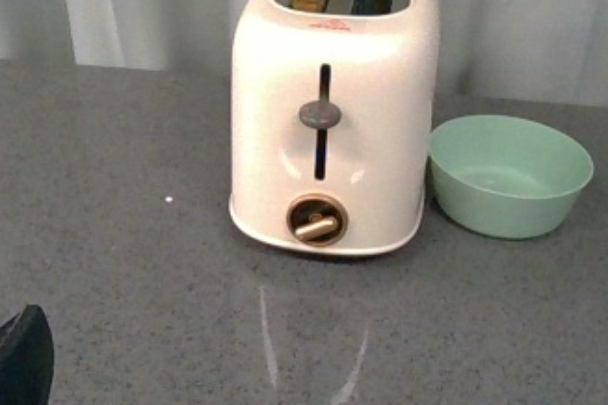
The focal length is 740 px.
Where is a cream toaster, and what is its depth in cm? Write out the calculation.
Location: (331, 88)
Edge pixels: (230, 94), (431, 104)
Size in the image = sqrt((431 - 230)^2 + (104 - 94)^2) = 201 px
Real size ≈ 12.3 cm
Depth = focal length * real size / size in the image = 740 * 12.3 / 201 = 45.3 cm
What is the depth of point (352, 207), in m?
0.466
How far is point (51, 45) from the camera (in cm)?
80.4
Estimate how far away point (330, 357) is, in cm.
43.1
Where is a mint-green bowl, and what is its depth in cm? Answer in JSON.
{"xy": [508, 175], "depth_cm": 59.7}
